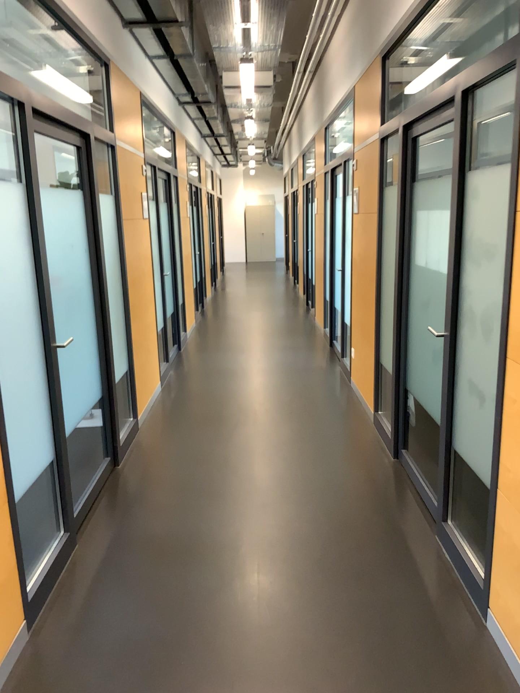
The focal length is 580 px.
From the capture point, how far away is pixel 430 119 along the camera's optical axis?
2.82 m

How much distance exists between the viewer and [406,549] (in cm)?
275

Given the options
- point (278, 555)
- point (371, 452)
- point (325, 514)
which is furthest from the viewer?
point (371, 452)

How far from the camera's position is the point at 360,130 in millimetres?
4559

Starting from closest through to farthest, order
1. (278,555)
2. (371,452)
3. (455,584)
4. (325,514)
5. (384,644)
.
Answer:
(384,644), (455,584), (278,555), (325,514), (371,452)

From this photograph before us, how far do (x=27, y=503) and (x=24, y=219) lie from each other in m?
1.15

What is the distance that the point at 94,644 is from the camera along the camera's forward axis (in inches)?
86.7

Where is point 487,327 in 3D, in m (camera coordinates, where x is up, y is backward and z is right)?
(0.04, -2.29, 0.90)

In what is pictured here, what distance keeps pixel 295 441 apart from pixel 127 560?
167cm

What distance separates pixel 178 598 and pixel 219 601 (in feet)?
0.57

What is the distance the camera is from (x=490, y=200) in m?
2.22

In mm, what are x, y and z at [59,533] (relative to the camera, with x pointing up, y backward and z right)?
(-907, -2701, -930)

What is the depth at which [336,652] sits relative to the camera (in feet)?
6.97

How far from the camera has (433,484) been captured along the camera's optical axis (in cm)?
300

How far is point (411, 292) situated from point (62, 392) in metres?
1.97

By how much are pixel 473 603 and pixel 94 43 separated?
3.68 metres

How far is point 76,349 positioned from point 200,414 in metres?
1.78

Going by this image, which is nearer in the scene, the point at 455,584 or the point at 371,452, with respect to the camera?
the point at 455,584

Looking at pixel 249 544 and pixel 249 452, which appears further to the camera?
pixel 249 452

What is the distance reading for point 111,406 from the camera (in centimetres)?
371

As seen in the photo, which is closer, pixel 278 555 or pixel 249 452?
pixel 278 555

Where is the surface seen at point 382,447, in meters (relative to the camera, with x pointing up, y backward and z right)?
(-0.73, -3.93, 0.84)

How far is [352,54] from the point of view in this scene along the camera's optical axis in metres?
4.66
